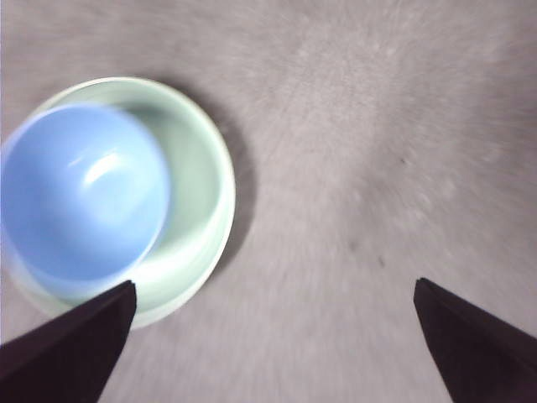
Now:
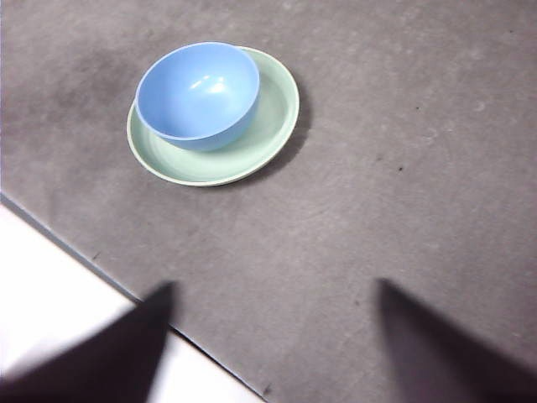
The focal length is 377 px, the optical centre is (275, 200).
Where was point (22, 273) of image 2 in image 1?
out of view
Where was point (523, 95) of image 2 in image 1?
out of view
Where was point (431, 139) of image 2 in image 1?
[424, 214]
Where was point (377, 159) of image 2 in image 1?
[351, 249]
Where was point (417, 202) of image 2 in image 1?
[404, 314]
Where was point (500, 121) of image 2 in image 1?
[520, 177]
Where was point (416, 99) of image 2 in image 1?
[402, 144]
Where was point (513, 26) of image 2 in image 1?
out of view
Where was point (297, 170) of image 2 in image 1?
[246, 272]
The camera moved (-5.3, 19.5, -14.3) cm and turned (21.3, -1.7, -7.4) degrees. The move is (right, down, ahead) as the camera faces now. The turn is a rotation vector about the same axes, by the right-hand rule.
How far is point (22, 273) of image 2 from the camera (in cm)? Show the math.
In image 1: out of view, so can't triangulate
Depth ≈ 39.6 cm
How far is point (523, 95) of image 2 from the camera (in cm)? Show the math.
In image 1: out of view, so can't triangulate
Depth ≈ 41.7 cm
